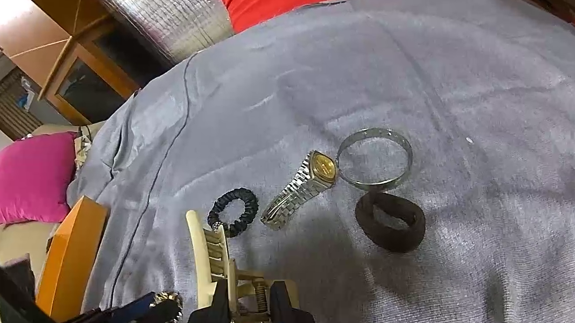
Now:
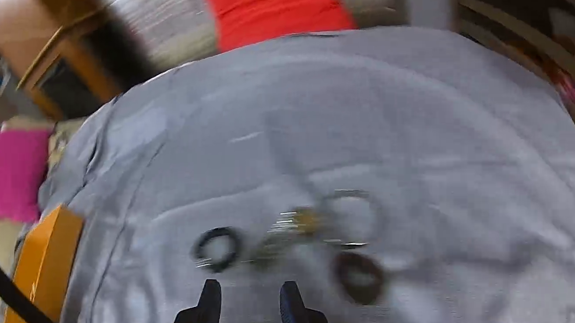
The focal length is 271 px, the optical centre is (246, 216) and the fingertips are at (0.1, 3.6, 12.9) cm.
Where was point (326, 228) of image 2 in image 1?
[347, 172]
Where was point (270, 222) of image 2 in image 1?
[288, 176]
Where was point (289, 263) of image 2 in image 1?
[307, 215]
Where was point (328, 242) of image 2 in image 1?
[350, 187]
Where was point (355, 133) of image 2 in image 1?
[372, 77]
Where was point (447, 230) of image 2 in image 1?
[486, 161]
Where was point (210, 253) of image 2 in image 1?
[226, 218]
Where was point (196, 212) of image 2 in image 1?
[213, 180]
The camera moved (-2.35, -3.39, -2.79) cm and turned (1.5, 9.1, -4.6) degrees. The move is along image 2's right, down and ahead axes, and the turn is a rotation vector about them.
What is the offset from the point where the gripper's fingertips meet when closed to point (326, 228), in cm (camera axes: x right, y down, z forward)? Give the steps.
In image 1: (347, 172)
Lens distortion: small
Without the rotation = (347, 172) rotated by (-1.5, -9.1, 4.6) degrees = (303, 187)
Parallax in y = 187 - 228 = -41 px
Pixels from centre = 187 - 216 = -29 px
Depth = (focal length × move down - pixels from centre × move ahead) / parallax = (271 × (-3.39) - (-29) × (-2.79)) / (-41) = (-918.69 - 80.91) / (-41) = -999.6 / (-41) = 24.4 cm
Right of the camera ≈ 7.5 cm
Down from the camera ≈ 1.1 cm
Offset = (right, down, depth) - fingertips = (7.5, 1.1, 24.4) - (0.1, 3.6, 12.9) = (7.4, -2.5, 11.5) cm
Between the fingers? no
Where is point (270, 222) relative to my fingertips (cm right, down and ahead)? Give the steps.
In image 1: (288, 176)
Lens distortion: small
Without the rotation = (288, 176) rotated by (-1.5, -9.1, 4.6) degrees = (247, 185)
Parallax in y = 185 - 222 = -37 px
Pixels from centre = 185 - 216 = -31 px
Depth = (focal length × move down - pixels from centre × move ahead) / parallax = (271 × (-3.39) - (-31) × (-2.79)) / (-37) = (-918.69 - 86.49) / (-37) = -1005.18 / (-37) = 27.2 cm
Right of the camera = (x - centre x) × depth / focal length = (270 - 246) × 27.2 / 271 = 2.4 cm
Down from the camera = (y - centre y) × depth / focal length = (222 - 216) × 27.2 / 271 = 0.6 cm
Offset = (right, down, depth) - fingertips = (2.4, 0.6, 27.2) - (0.1, 3.6, 12.9) = (2.3, -3.0, 14.3) cm
Between the fingers? no
